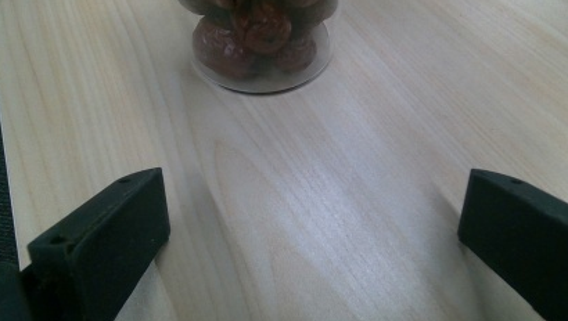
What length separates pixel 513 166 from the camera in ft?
0.411

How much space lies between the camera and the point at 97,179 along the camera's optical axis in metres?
0.127

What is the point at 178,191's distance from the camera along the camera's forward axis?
0.386 feet

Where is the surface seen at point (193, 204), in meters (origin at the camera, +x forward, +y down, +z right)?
(0.116, 0.017, -0.035)

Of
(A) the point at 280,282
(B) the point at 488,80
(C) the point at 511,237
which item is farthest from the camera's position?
(B) the point at 488,80

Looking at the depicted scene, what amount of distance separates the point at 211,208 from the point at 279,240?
30mm

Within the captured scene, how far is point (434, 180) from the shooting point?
12.4 cm

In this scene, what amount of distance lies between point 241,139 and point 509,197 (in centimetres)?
9.8

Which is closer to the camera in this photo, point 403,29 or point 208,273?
point 208,273

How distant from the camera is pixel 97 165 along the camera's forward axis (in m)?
0.130

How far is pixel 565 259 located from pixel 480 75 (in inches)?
4.56

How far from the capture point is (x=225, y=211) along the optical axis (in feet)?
0.390

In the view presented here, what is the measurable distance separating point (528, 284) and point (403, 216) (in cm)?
5.2

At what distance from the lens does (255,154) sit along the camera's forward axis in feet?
0.429

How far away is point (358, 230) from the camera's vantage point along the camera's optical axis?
0.115 metres

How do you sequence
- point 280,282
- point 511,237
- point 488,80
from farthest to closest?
point 488,80, point 280,282, point 511,237

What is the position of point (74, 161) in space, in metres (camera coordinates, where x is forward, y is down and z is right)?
(0.131, 0.000, -0.091)

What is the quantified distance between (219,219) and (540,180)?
0.433 feet

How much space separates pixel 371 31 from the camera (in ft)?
0.541

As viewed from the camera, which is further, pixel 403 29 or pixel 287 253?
pixel 403 29

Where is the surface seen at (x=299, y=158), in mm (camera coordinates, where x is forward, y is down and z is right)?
(130, -1, 7)

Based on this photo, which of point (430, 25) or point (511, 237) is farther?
point (430, 25)
